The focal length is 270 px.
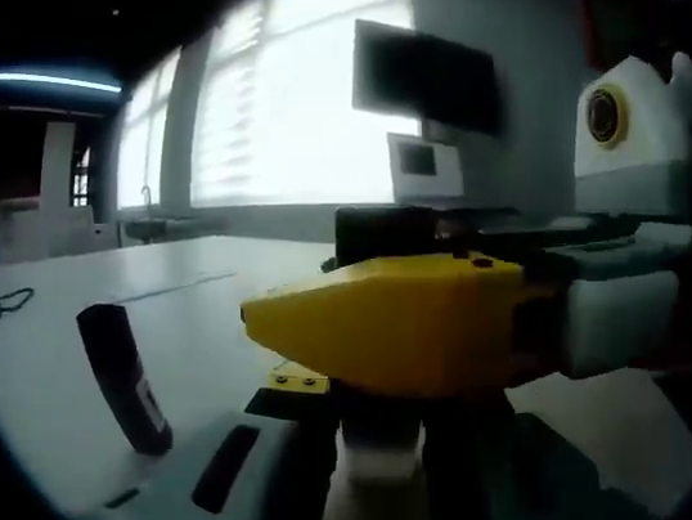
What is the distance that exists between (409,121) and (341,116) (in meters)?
0.370

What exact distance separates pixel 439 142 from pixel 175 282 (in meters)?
1.002

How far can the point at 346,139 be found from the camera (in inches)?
50.06

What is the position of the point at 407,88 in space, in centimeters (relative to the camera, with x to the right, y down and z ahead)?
(20.2, -58.9, 78.7)

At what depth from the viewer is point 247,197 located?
5.362 ft

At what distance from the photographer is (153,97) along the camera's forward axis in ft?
7.256

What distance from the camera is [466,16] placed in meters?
0.830

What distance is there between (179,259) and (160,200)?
2231 millimetres

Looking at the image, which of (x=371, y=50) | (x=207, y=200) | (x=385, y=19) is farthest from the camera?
(x=207, y=200)

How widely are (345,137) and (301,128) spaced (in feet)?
0.963

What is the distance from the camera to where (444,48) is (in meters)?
0.765

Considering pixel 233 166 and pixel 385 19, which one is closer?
pixel 385 19

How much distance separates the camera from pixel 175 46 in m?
1.963

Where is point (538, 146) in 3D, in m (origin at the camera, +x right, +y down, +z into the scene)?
(0.788, -0.456, 0.843)

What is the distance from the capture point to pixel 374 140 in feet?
3.964

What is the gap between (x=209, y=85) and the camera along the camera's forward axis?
171.9 centimetres

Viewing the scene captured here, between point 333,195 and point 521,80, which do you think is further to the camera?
point 333,195
